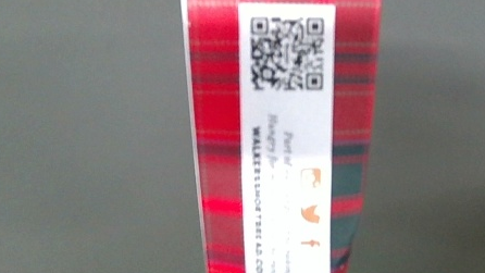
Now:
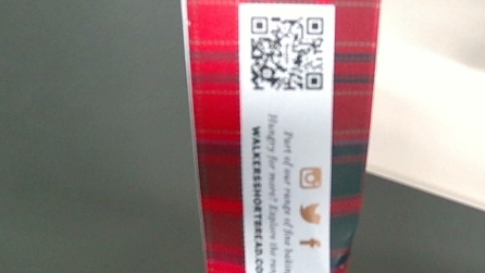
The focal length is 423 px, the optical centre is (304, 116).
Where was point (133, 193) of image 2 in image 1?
[466, 94]
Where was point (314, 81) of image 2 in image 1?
moved
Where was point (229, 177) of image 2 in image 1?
moved
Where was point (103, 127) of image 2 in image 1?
[436, 42]
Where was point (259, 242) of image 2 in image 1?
moved
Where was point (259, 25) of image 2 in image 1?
moved
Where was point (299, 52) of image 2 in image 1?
moved
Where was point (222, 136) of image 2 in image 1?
moved
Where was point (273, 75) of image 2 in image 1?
moved
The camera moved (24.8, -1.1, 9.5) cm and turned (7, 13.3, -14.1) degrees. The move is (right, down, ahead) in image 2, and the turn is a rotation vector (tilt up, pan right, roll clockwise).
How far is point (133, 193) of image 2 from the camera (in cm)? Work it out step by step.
Match in image 1: (466, 94)
Lens distortion: small
With the camera's turn undone = (466, 94) rotated by (-7, -13.3, 14.1) degrees = (357, 172)
Shift in x = 357 - 133 = 224 px
Pixels from centre = 357 - 304 = 53 px
Depth = (focal length * move right - pixels from centre * move ahead) / shift = (423 * 24.8 - 53 * 9.5) / 224 = (10490.4 - 503.5) / 224 = 9986.9 / 224 = 44.6 cm
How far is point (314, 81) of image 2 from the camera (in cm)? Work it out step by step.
Match in image 1: it moved, so can't triangulate
Estimated depth ≈ 8.1 cm
